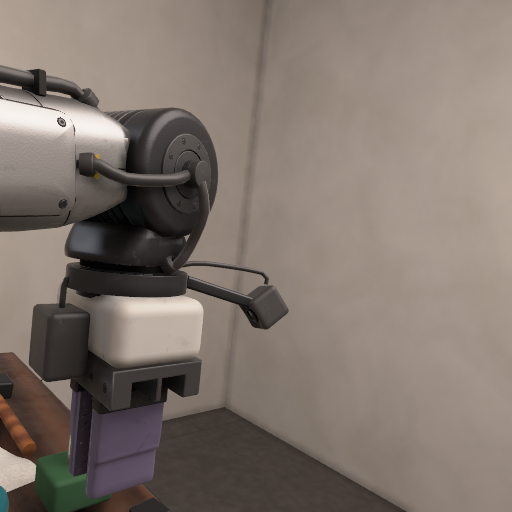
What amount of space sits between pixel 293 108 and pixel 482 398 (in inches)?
65.77

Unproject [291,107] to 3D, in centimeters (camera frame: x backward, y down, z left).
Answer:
(-239.0, -82.0, -19.6)

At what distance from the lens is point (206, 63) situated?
2.345 m

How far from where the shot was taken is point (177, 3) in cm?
219.7

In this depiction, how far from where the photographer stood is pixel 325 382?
2.109 m

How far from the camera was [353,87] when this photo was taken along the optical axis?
2.089 metres

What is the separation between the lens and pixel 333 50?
2.194m

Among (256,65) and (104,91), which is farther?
(256,65)

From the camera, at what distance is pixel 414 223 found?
1816 mm

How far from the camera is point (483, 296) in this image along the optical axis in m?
1.599

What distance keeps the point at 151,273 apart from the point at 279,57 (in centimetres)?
253.0

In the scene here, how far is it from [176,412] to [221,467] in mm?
561

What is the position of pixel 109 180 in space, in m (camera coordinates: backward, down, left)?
(-0.206, -0.036, 0.070)

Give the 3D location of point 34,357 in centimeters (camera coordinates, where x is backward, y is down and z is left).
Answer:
(-23.3, 5.5, 11.9)

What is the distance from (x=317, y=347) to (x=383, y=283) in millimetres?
490

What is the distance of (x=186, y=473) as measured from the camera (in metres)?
1.875

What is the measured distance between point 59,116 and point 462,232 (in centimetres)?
172.7

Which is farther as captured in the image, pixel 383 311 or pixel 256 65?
pixel 256 65

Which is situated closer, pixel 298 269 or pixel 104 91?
pixel 104 91

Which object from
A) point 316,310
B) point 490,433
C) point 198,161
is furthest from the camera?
point 316,310

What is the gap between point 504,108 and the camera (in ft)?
5.197

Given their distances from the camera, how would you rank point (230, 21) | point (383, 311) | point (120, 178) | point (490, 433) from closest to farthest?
point (120, 178) < point (490, 433) < point (383, 311) < point (230, 21)

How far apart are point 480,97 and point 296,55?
3.582 feet
